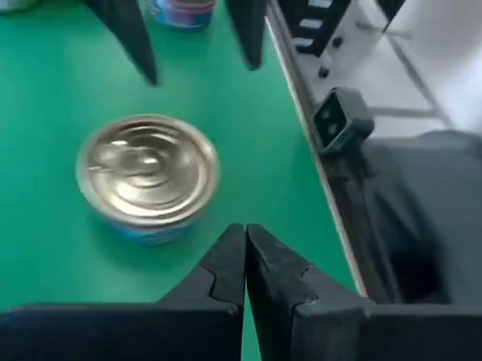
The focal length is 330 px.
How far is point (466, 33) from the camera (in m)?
2.19
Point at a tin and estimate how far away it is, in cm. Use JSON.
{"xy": [149, 175], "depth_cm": 20.0}
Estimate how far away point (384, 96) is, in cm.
162.0
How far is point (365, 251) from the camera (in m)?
0.25
